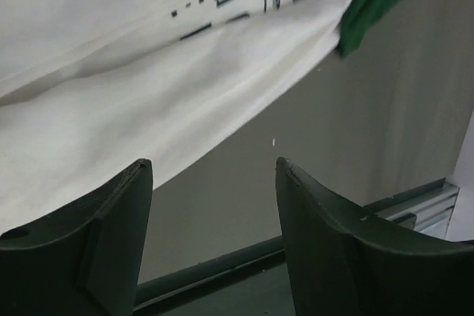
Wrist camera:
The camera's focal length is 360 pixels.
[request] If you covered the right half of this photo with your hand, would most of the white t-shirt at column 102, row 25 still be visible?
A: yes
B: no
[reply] A
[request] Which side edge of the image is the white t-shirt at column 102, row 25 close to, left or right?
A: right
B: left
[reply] B
